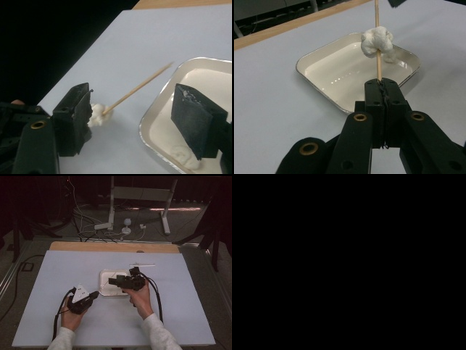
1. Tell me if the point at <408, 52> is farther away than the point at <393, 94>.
yes
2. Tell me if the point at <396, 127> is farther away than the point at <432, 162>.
yes
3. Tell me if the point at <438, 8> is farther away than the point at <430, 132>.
yes
